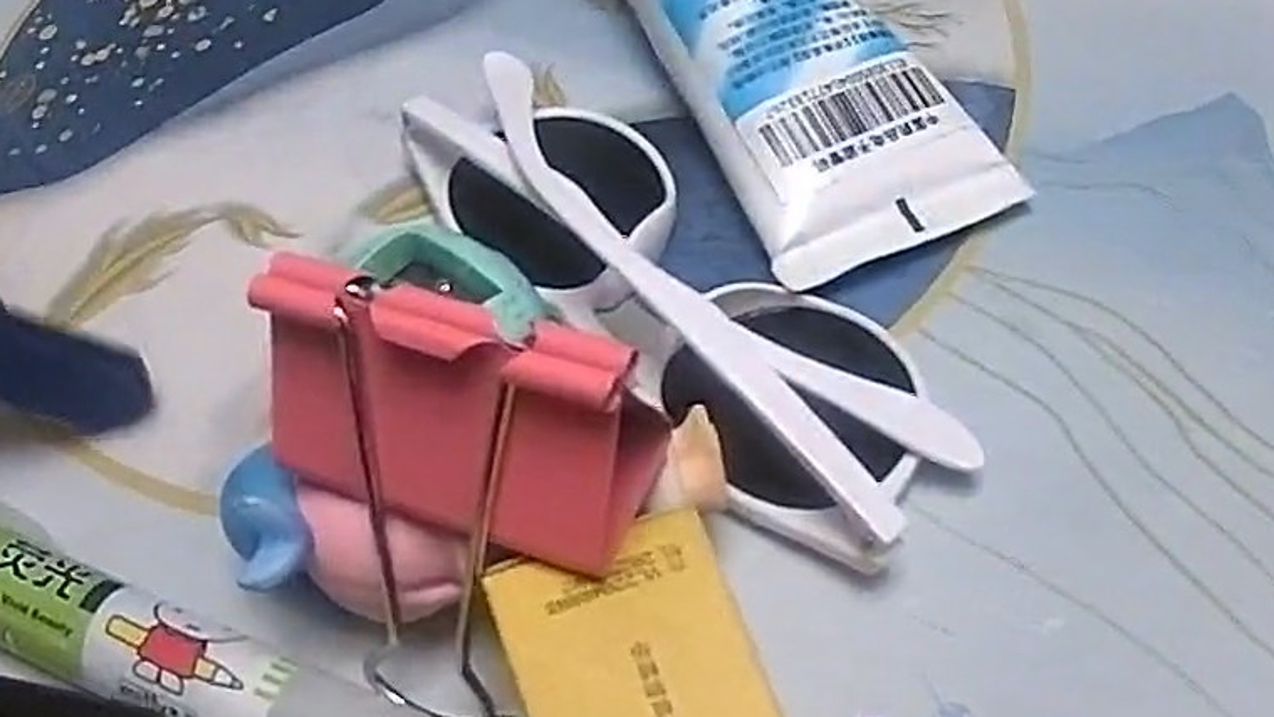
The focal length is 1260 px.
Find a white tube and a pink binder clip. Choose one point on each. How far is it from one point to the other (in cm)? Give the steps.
White tube: pixel (850, 155), depth ≈ 22.7 cm
Pink binder clip: pixel (569, 465), depth ≈ 15.6 cm
Offset across the image ≈ 7.3 cm
Depth offset = 22.7 − 15.6 = 7.1 cm
Straight-line distance = √(offset across the image² + depth offset²) = √(7.3² + 7.1²) = 10.2 cm
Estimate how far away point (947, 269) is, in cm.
23.0
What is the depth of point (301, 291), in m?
0.155
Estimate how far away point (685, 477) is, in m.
0.182
